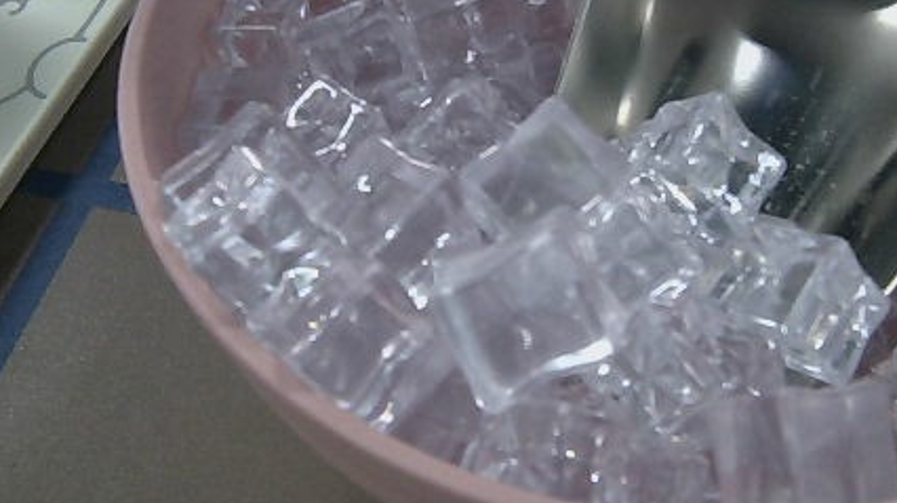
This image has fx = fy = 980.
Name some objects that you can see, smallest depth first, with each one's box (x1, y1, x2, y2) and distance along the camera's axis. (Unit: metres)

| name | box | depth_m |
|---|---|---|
| clear ice cube | [373, 368, 480, 463] | 0.169 |
| clear ice cube | [246, 257, 448, 417] | 0.172 |
| clear ice cube | [282, 78, 390, 166] | 0.212 |
| clear ice cube | [396, 78, 516, 170] | 0.225 |

